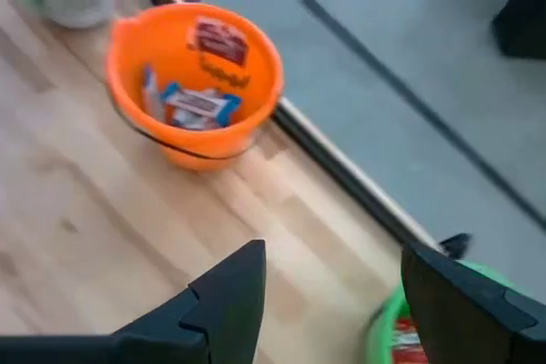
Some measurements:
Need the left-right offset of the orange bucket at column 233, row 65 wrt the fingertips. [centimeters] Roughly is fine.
Left 10 centimeters.
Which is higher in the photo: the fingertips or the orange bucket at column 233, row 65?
The orange bucket at column 233, row 65.
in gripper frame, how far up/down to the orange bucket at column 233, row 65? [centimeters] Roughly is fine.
Up 5 centimeters.
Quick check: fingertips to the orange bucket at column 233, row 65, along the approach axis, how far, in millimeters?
Approximately 378 millimeters.
